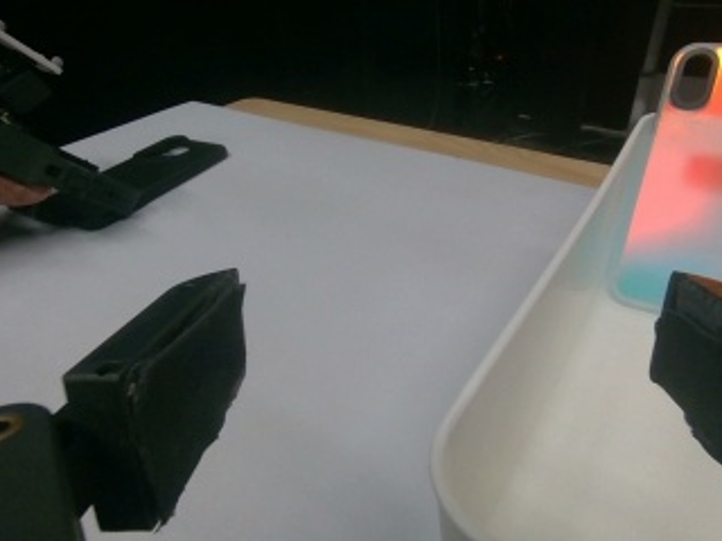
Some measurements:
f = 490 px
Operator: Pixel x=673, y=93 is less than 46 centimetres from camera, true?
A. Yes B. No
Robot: A. Yes
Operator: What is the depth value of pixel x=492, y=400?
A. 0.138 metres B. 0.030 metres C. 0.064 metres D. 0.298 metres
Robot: A. 0.138 metres
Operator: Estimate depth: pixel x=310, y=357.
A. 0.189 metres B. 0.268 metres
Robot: B. 0.268 metres
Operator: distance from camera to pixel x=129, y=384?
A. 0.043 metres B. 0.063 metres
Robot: B. 0.063 metres
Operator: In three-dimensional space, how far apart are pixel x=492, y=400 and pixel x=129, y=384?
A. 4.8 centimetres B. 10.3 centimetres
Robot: B. 10.3 centimetres
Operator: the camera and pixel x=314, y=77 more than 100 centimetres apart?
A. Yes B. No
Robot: A. Yes
